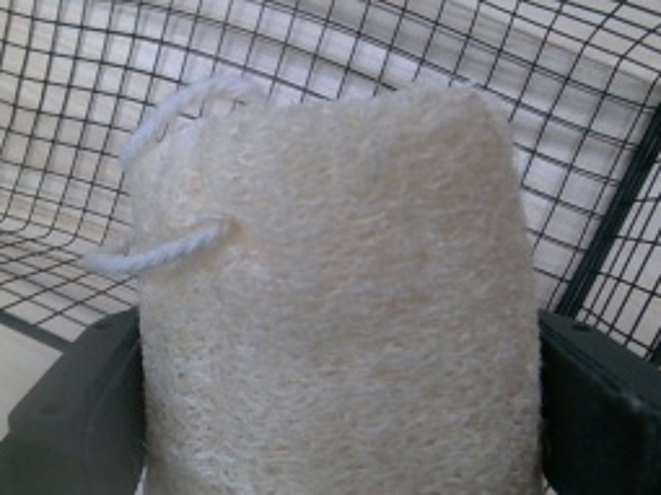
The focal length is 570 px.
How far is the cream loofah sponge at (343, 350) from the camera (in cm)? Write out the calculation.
Physical size ≈ 5.4 cm
Edge pixels: (143, 355), (536, 347)
Size in the image = √((536 - 143)² + (355 - 347)²) = 393 px
Depth = focal length · physical size / size in the image = 570 · 5.4 / 393 = 7.8 cm
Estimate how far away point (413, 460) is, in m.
0.073
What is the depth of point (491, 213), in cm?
7.1
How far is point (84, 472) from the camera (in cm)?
6.7
